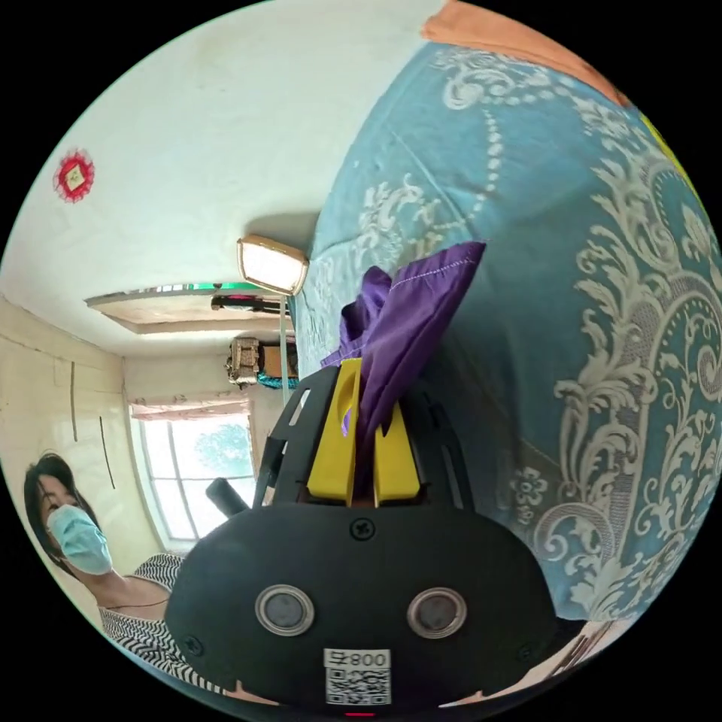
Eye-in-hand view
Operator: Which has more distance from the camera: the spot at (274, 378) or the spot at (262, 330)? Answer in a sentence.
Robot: It's the spot at (274, 378).
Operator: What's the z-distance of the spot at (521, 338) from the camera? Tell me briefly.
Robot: 0.16 m, roughly.
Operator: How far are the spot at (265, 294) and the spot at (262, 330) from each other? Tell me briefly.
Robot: Looks like 1.13 m.
